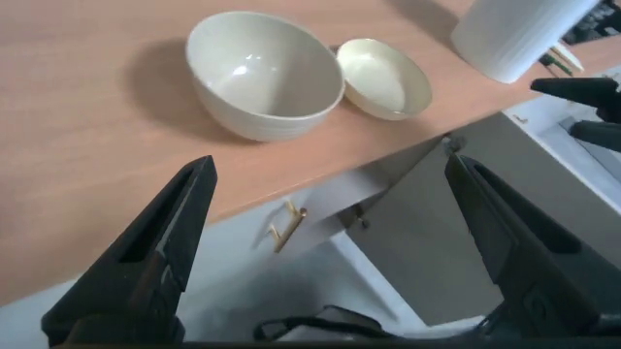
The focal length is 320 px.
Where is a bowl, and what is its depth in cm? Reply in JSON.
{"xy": [264, 72], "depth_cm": 34.9}
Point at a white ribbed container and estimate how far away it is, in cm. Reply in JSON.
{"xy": [513, 35], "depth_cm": 49.9}
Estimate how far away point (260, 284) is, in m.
0.985
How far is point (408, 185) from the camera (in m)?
0.768
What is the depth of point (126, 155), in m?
0.262
